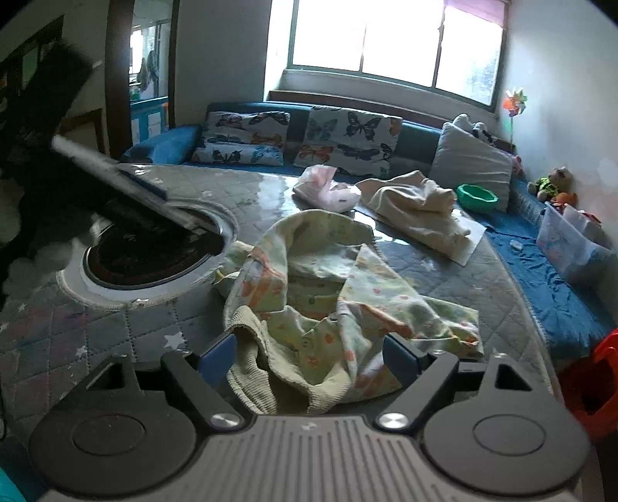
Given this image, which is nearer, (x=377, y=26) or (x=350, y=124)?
(x=350, y=124)

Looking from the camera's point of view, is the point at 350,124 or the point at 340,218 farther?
the point at 350,124

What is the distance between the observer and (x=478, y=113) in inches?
83.09

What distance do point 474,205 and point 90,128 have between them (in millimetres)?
3402

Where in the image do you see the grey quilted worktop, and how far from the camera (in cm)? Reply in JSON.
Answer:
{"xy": [116, 332], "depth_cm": 26.2}

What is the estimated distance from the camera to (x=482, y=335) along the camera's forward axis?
30.9cm

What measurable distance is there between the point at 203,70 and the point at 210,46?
21.6 cm

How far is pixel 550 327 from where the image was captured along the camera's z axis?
741mm

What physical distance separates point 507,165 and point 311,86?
1.78 m

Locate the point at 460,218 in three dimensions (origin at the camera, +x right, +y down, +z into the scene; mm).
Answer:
(332, -106, 562)

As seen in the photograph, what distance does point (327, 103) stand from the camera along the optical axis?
2.03 meters

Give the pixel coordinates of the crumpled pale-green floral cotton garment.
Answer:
[332,309]

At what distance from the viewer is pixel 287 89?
2.27 meters

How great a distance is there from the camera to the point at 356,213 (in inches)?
21.15

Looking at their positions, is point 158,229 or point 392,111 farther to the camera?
point 392,111

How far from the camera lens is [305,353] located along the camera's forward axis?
0.851 ft

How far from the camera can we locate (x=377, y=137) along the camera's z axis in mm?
1705

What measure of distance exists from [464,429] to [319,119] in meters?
1.96

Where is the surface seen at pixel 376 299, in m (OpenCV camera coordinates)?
(0.073, 0.035, 0.306)
